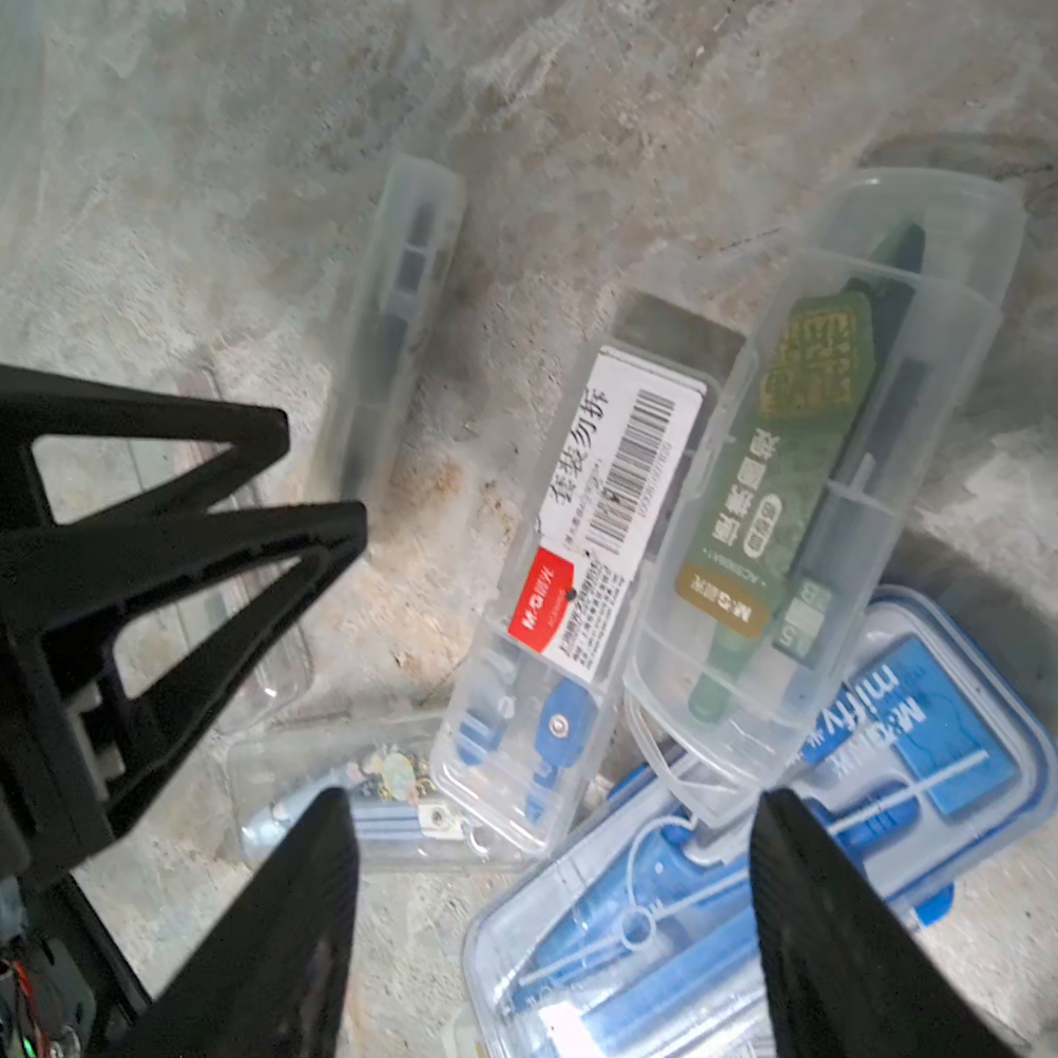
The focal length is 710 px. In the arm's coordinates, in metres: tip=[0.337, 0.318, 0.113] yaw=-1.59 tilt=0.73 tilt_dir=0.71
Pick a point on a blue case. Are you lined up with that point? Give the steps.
Blue case: at (611, 958)
Going straight down, the gripper lands at: (711, 688)
Gap right in the image: about -0.030 m
Gap up in the image: about -0.070 m
Image right, in the arm's axes = (cos(yaw), sin(yaw)) = (cos(-1.59), sin(-1.59)) = (-0.019, -1.000)
Image up, in the arm's axes = (-sin(yaw), cos(yaw)) = (1.000, -0.019)
Move = gap right * image right + gap up * image up = -0.030 * (-0.019, -1.000) + (-0.070) * (1.000, -0.019) = (-0.069, 0.031) m
Goal = tip + move = (0.337, 0.318) + (-0.069, 0.031) = (0.268, 0.349) m
Distance to move = sqrt((-0.069)^2 + 0.031^2) = 0.076 m
Lined up (within 0.02 m)? 0.076 >= 0.02, so no
